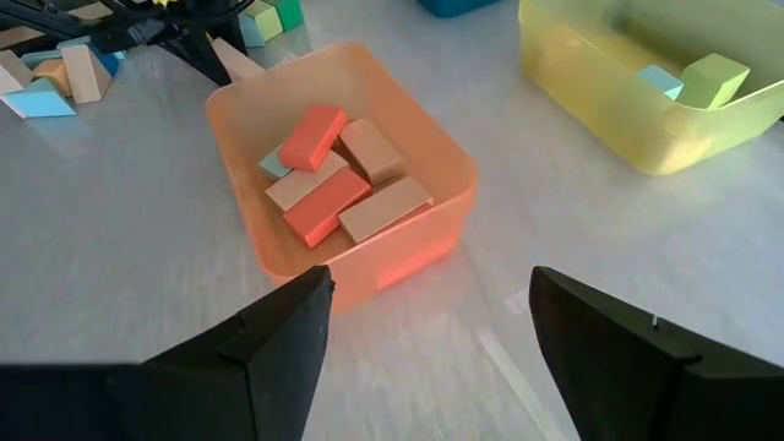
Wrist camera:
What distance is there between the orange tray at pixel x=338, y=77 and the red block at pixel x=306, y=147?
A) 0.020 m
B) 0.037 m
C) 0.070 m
C) 0.070 m

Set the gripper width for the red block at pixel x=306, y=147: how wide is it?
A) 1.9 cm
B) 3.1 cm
B) 3.1 cm

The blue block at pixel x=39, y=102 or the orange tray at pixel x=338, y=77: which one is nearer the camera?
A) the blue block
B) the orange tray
B) the orange tray

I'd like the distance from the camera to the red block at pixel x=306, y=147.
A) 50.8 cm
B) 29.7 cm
B) 29.7 cm

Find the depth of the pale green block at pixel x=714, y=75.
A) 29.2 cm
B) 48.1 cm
A) 29.2 cm

